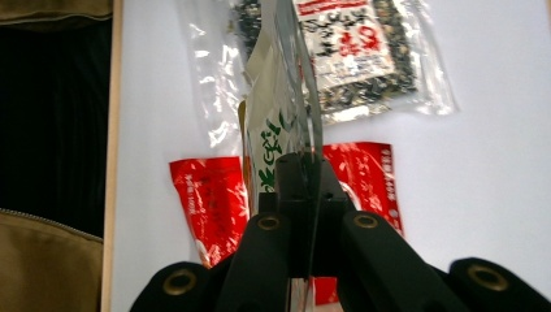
distance camera to the spot at (94, 226) (inches): 13
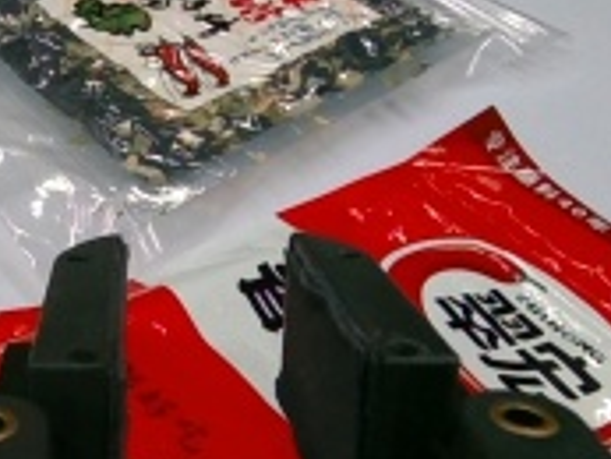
distance camera to the spot at (602, 160) (inches): 13
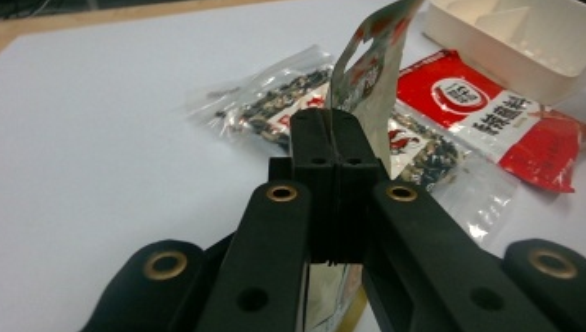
distance camera to the packet at pixel (372, 62) (inches): 6
